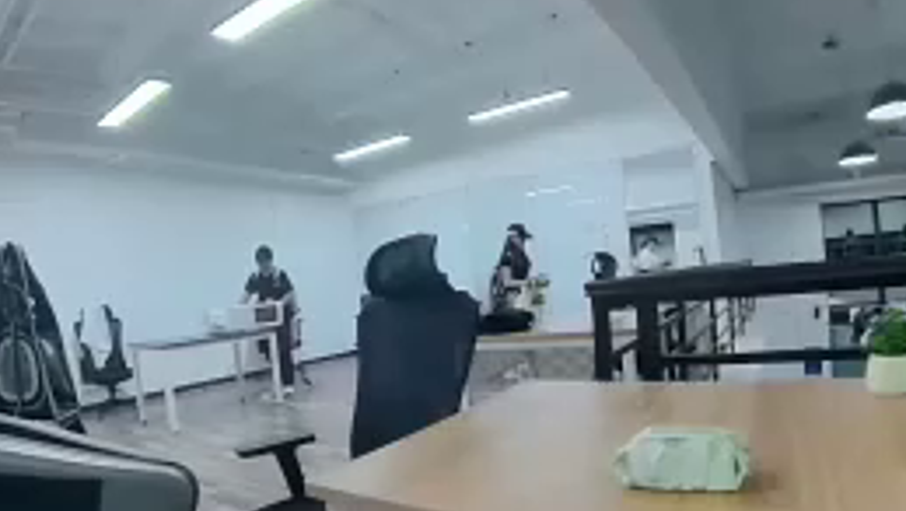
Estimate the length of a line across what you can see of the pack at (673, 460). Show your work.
Actual size ~ 16.9 cm
Edge pixels: (617, 460), (750, 460)
Apparent size = 750 - 617 = 133 px
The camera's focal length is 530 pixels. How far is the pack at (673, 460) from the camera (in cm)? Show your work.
Distance from the camera = focal length * actual size / apparent size = 530 * 16.9 / 133 = 67.3 cm
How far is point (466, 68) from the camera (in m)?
5.918
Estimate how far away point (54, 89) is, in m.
4.407
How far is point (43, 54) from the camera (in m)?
3.991
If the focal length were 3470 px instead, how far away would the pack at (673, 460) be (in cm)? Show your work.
Distance from the camera = focal length * actual size / apparent size = 3470 * 16.9 / 133 = 440.9 cm
